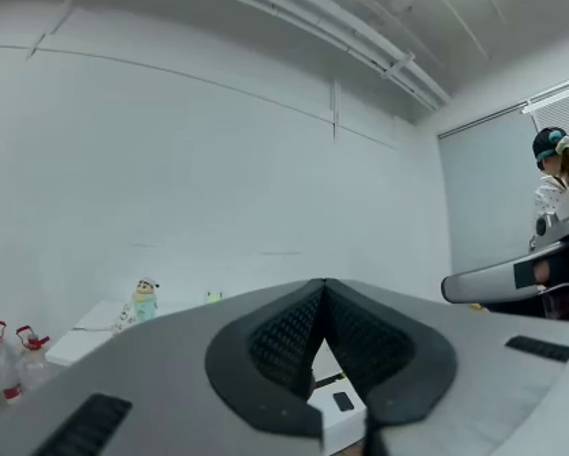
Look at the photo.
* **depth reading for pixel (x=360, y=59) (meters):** 1.13
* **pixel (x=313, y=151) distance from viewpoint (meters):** 1.35
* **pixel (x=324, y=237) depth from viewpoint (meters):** 1.39
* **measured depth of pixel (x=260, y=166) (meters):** 1.23
